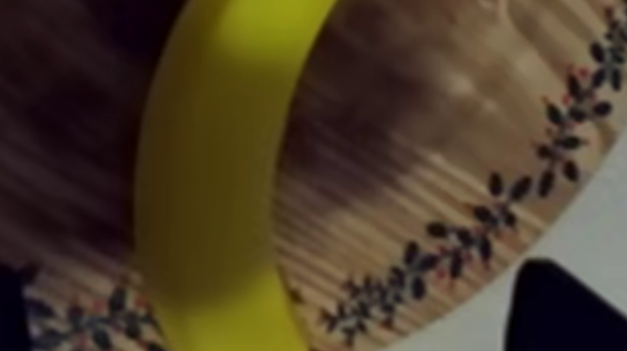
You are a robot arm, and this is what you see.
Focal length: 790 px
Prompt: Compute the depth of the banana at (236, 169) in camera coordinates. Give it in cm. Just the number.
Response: 17.1

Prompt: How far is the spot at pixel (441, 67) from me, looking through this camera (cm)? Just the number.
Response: 21.9

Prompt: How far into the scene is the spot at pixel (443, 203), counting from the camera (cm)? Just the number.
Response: 22.7

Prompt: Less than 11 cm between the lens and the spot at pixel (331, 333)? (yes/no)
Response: no

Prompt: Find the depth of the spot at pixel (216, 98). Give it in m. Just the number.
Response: 0.167

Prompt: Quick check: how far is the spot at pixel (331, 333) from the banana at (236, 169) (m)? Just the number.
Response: 0.075

